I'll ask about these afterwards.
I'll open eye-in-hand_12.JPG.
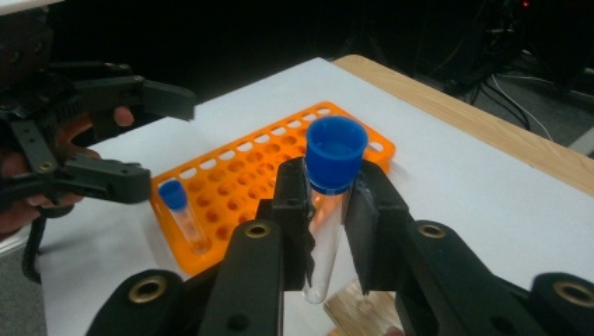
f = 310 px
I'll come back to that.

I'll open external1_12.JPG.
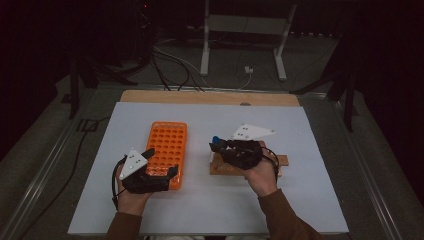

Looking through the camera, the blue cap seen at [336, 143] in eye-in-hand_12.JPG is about 72 millimetres away.
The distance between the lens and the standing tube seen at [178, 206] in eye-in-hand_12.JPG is 205 millimetres.
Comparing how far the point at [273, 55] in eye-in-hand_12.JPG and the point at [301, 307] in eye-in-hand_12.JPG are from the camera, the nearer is the point at [301, 307] in eye-in-hand_12.JPG.
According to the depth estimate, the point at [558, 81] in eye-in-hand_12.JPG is 1390 millimetres from the camera.
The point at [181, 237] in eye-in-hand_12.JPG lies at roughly 260 millimetres from the camera.
